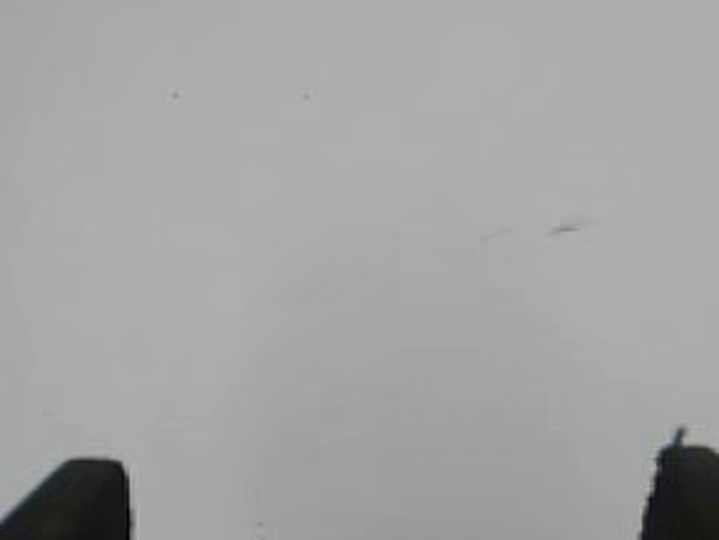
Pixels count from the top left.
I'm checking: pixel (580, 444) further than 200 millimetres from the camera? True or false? true
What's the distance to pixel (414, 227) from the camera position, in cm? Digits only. 38.9
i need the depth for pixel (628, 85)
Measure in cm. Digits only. 42.4
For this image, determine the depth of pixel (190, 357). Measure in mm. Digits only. 363
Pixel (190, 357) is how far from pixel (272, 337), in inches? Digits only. 1.0
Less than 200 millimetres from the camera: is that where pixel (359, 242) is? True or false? false
